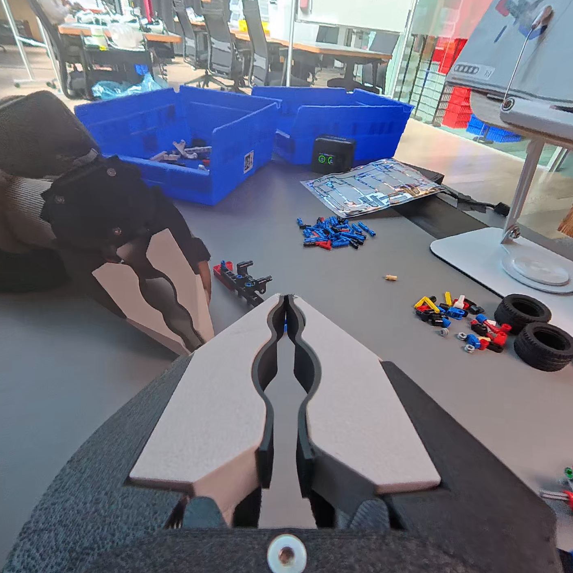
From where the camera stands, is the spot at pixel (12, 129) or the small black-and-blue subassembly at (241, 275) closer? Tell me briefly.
The spot at pixel (12, 129), it seems.
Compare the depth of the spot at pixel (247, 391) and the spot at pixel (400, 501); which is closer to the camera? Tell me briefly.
That would be the spot at pixel (400, 501).
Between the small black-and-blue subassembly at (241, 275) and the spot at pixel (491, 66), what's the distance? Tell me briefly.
Estimated: 36.3 centimetres.
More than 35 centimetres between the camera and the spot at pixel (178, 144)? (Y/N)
Y
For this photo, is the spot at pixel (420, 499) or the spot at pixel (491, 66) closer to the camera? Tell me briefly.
The spot at pixel (420, 499) is closer to the camera.
